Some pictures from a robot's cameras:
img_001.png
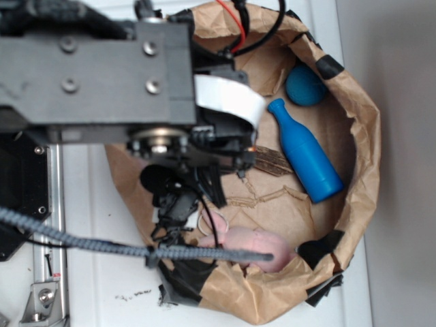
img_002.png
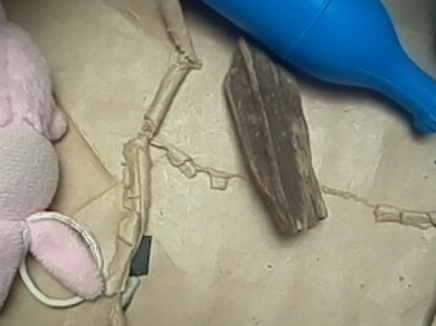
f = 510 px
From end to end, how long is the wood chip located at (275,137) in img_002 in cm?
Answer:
I'd put the wood chip located at (275,137) in img_002 at 6.6 centimeters.
